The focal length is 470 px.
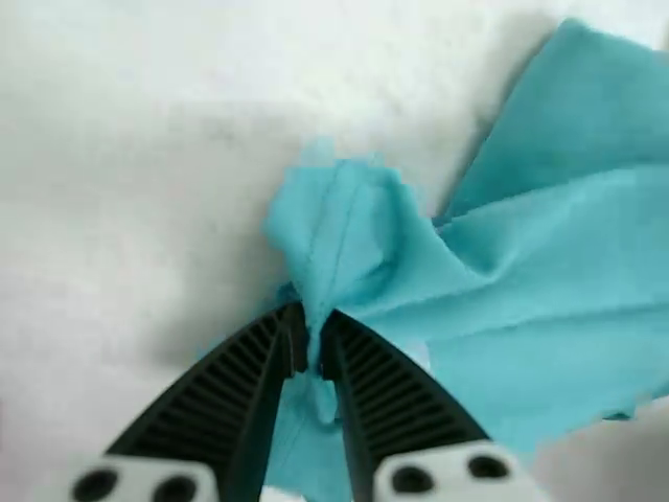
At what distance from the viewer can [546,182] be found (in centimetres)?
15.2

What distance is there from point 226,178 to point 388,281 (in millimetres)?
70

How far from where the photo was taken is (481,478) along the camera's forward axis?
74 mm

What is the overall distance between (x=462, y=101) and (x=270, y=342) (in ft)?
0.335

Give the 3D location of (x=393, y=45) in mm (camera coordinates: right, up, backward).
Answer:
(19, 65, -149)

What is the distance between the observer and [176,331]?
20.2cm

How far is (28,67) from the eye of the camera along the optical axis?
0.501 feet

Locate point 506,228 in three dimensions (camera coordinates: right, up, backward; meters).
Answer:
(0.053, 0.007, -0.145)

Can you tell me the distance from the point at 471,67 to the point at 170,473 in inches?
5.54

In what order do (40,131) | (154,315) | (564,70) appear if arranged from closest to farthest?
(564,70)
(40,131)
(154,315)

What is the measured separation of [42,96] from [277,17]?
83mm

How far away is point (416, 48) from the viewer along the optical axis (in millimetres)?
150

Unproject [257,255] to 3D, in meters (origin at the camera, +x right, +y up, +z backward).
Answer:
(-0.030, -0.002, -0.186)

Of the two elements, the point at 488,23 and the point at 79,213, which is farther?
the point at 79,213

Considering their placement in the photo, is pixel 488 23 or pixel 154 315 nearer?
pixel 488 23

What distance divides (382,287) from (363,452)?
7.0 centimetres

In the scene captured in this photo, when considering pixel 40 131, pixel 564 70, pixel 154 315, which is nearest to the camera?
pixel 564 70

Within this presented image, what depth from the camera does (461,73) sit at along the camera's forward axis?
0.504 feet

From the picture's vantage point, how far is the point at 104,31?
0.485 feet

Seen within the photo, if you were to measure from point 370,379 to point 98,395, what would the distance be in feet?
0.556

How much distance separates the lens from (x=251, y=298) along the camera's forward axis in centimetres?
19.5

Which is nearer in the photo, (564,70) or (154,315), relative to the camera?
(564,70)

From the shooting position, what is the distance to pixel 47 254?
0.185 m
